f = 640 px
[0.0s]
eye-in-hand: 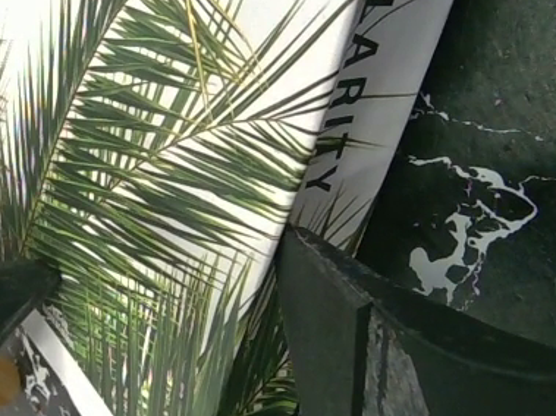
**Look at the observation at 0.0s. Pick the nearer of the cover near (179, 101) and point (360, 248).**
The cover near (179, 101).

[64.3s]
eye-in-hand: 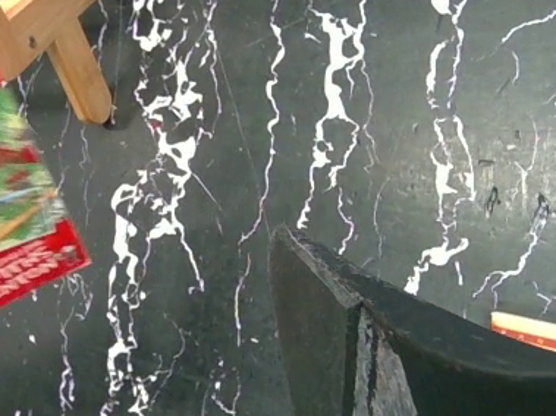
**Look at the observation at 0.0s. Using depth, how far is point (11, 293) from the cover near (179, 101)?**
4.2 inches.

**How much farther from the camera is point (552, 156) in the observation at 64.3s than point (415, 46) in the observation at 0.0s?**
7.8 inches.

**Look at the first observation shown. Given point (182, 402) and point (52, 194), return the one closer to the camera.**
Point (182, 402).

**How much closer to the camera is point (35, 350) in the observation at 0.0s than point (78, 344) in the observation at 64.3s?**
3.0 inches.

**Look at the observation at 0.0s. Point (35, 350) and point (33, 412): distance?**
1.9 inches.

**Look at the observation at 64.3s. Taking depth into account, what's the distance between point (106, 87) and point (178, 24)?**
2.6 inches.

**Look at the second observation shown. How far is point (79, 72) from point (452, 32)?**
8.7 inches.

